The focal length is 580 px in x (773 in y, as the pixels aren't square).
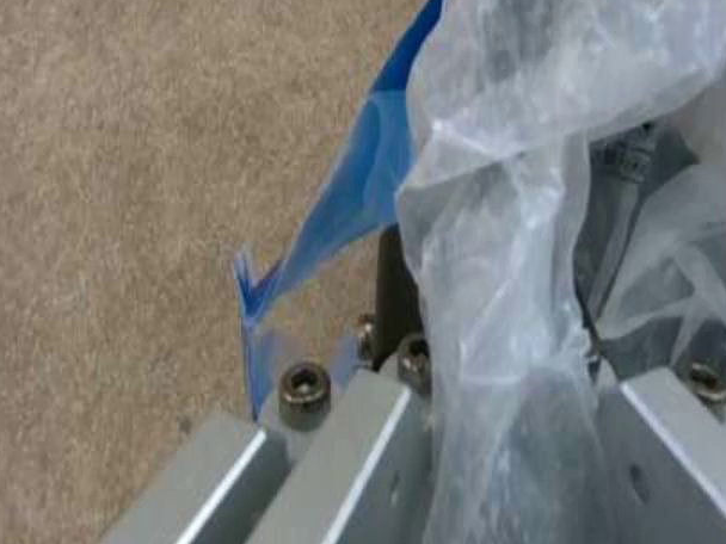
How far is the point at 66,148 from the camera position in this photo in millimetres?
334

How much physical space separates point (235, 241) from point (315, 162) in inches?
2.23

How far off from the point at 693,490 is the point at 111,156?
1.077ft

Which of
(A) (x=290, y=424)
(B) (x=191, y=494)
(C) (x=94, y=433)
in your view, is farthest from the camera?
(C) (x=94, y=433)

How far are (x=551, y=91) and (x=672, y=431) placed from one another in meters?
0.046

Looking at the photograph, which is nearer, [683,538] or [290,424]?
[683,538]

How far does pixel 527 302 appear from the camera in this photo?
9.9cm

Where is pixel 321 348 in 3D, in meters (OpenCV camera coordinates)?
(-0.022, 0.032, 0.334)

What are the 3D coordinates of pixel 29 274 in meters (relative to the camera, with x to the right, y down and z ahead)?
(-0.180, 0.001, 0.328)

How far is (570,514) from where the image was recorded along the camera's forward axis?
9.7 centimetres

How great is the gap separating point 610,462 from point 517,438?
15 mm

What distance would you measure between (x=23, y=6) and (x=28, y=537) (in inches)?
8.62

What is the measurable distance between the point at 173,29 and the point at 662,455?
331 mm

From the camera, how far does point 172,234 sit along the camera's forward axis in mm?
334

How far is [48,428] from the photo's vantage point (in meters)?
0.322

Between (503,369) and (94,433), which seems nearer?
(503,369)

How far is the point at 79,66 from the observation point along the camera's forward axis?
33.9 cm

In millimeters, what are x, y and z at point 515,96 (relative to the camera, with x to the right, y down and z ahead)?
(27, -23, 100)

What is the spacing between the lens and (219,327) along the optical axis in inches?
13.02

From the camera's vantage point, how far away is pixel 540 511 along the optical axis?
97 mm

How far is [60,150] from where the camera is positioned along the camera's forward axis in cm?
33.4

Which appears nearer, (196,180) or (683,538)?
(683,538)

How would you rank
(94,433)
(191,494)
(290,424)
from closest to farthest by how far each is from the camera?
(191,494) < (290,424) < (94,433)
